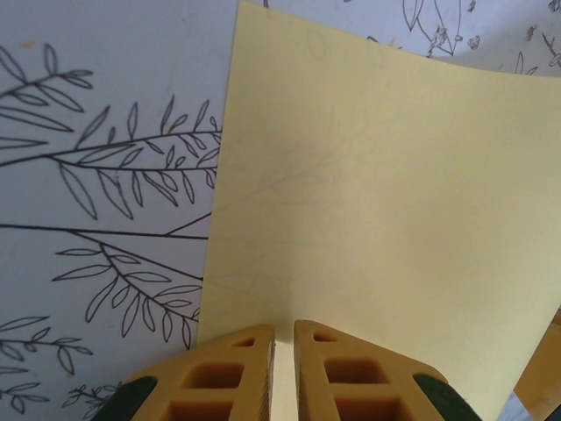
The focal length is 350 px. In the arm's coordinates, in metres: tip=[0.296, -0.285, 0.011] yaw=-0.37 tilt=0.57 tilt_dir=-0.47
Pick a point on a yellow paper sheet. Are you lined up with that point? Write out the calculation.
Yellow paper sheet: at (387, 212)
Going straight down, the gripper lands at: (281, 336)
Offset right in the image ≈ 0.034 m
Offset up in the image ≈ 0.028 m
Image right, in the arm's axes = (cos(yaw), sin(yaw)) = (cos(-0.37), sin(-0.37)) = (0.932, -0.362)
Image up, in the arm's axes = (-sin(yaw), cos(yaw)) = (0.362, 0.932)
Move = offset right * image right + offset up * image up = 0.034 * (0.932, -0.362) + 0.028 * (0.362, 0.932) = (0.042, 0.014) m
Goal = tip + move = (0.296, -0.285) + (0.042, 0.014) = (0.338, -0.271) m
Distance to move = sqrt(0.042^2 + 0.014^2) = 0.044 m
Lined up (within 0.02 m)? 0.044 >= 0.02, so no
